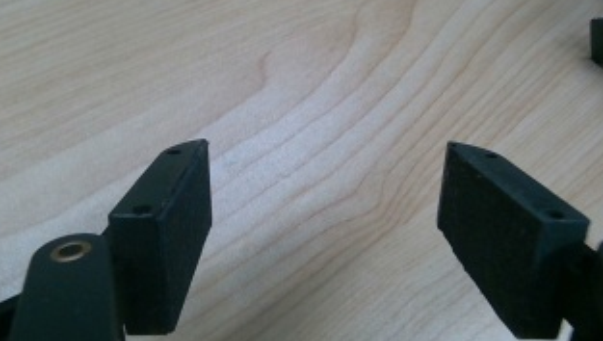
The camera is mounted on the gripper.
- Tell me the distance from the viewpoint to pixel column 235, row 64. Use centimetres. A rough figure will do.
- 16 cm
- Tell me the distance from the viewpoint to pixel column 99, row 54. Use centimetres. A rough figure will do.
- 15 cm
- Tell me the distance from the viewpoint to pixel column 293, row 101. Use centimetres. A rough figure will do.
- 16 cm
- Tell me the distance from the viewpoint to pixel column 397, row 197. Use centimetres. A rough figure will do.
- 15 cm
